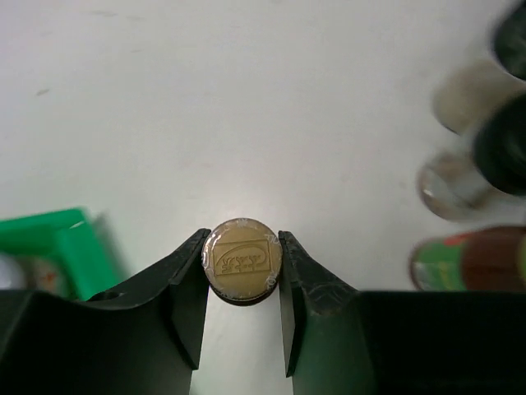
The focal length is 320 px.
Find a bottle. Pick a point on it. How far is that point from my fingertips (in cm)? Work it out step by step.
Where the fingertips would meet: at (245, 237), depth ≈ 14.9 cm
Bottle: at (482, 170), depth ≈ 20.1 cm
Forward = object depth - fingertip depth = 20.1 - 14.9 = 5.2 cm
Right of the fingertips ≈ 14.8 cm
Down from the fingertips ≈ -3.6 cm
Distance = sqrt(forward^2 + right^2 + down^2) = sqrt(5.2^2 + 14.8^2 + (-3.6)^2) = 16.1 cm
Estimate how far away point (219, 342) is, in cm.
27.4
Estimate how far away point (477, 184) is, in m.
0.212
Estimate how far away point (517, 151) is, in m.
0.184
